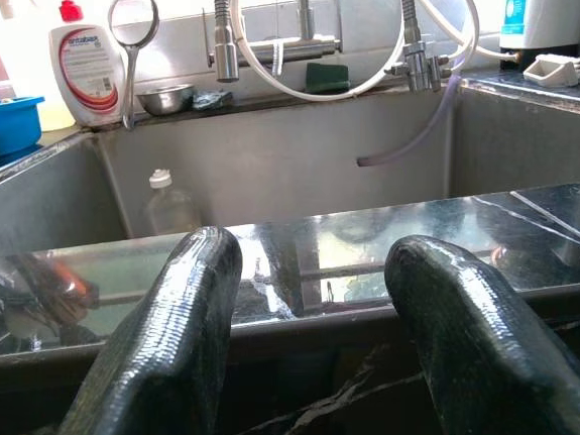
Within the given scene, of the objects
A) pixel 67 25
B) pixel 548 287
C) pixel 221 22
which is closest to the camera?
pixel 548 287

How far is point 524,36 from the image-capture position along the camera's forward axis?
49.9cm

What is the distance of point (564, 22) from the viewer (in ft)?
1.56

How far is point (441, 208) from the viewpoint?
201 millimetres

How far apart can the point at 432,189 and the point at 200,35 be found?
0.41 m

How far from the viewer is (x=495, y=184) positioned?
1.587ft

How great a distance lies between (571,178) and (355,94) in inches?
11.28

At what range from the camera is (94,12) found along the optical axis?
551mm

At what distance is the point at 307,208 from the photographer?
629 mm

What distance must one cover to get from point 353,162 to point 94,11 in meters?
0.41

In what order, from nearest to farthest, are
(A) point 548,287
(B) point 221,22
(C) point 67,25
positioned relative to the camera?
1. (A) point 548,287
2. (B) point 221,22
3. (C) point 67,25

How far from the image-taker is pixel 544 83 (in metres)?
0.42

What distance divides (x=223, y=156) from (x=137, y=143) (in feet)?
0.40

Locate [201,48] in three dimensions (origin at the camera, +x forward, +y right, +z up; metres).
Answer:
(0.591, -0.128, 0.243)

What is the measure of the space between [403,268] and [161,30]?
60.0 centimetres

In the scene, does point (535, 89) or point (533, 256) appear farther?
point (535, 89)

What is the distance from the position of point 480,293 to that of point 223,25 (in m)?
0.39

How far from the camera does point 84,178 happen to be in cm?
52.8

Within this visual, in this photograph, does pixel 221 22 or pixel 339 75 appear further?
pixel 339 75

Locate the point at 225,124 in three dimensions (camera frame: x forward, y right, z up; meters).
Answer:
(0.573, -0.090, 0.130)

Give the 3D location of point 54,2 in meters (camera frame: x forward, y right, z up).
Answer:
(0.538, -0.309, 0.282)

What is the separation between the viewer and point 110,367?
57 millimetres

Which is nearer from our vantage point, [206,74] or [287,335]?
[287,335]
